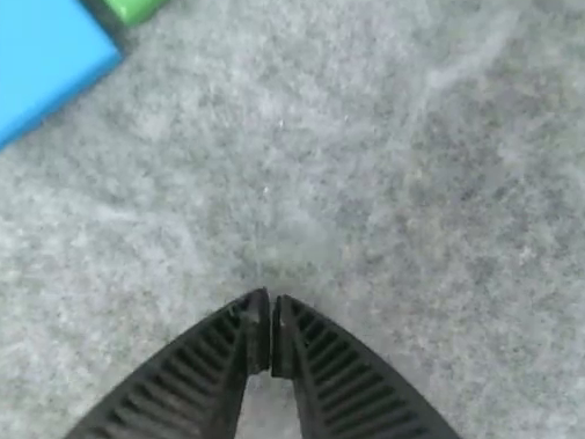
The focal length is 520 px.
Operator: Depth of pixel <397, 288> from the viewer?
Options: 5 inches | 9 inches | 16 inches | 3 inches
Robot: 5 inches
Operator: Depth of pixel <279, 309> from the viewer?
Options: 3 inches | 5 inches
Robot: 5 inches
Operator: Depth of pixel <463, 388> from the viewer?
Options: 10 inches | 5 inches
Robot: 5 inches
